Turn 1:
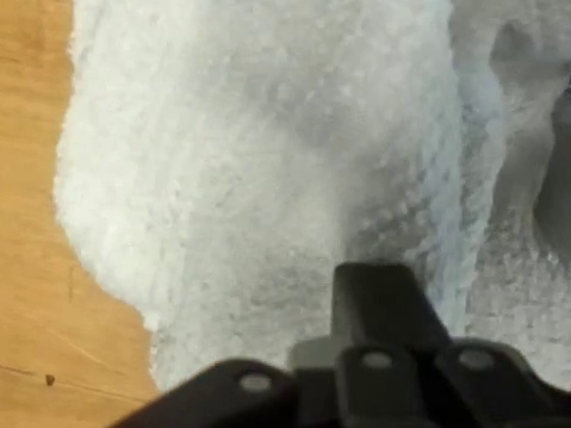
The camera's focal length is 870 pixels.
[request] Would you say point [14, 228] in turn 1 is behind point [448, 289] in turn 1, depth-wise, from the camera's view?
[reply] Yes
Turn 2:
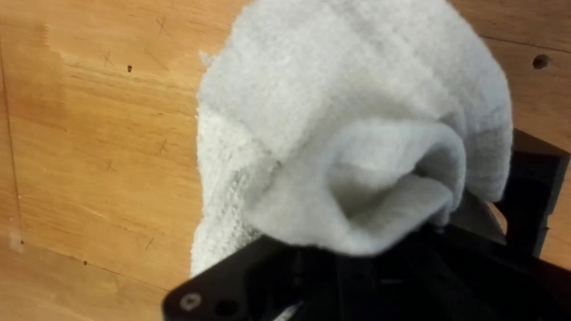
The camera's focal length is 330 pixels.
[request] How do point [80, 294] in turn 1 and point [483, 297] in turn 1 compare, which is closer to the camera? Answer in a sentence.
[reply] It's point [483, 297] in turn 1.
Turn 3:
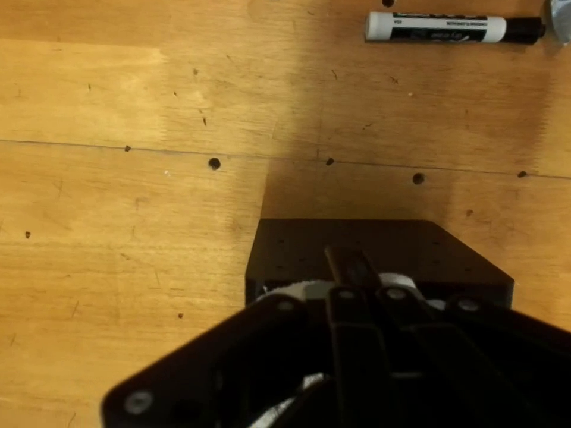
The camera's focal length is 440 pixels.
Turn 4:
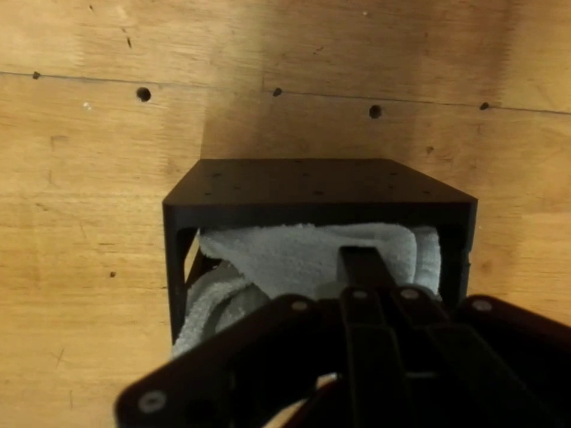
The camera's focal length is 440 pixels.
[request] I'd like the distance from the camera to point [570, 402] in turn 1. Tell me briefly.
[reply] 0.125m, roughly.
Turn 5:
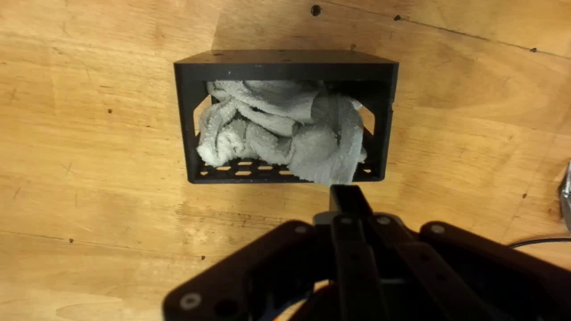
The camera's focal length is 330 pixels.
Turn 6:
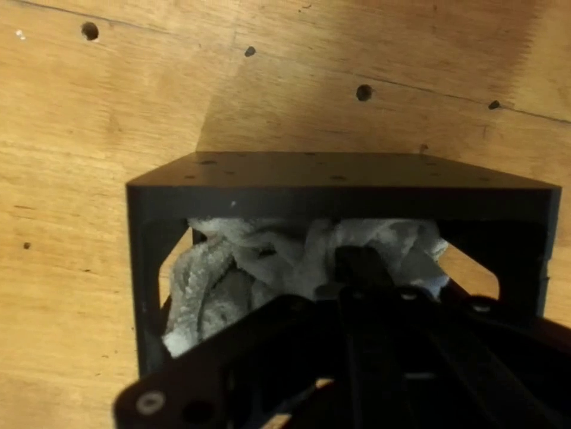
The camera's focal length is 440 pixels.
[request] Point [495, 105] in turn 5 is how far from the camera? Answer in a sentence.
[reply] It's 0.346m away.
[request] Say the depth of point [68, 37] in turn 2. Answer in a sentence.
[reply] It's roughly 0.300m from the lens.
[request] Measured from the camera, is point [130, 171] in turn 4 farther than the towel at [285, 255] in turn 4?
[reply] Yes
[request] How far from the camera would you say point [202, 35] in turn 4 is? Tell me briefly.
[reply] Looks like 0.287m.
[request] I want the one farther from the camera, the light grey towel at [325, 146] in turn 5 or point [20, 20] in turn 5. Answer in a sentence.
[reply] I'd go with point [20, 20] in turn 5.
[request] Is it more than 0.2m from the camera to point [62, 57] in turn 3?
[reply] Yes
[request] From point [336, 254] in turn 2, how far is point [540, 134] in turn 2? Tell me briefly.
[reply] Somewhere around 0.219m.
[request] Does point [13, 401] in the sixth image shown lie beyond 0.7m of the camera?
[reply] No
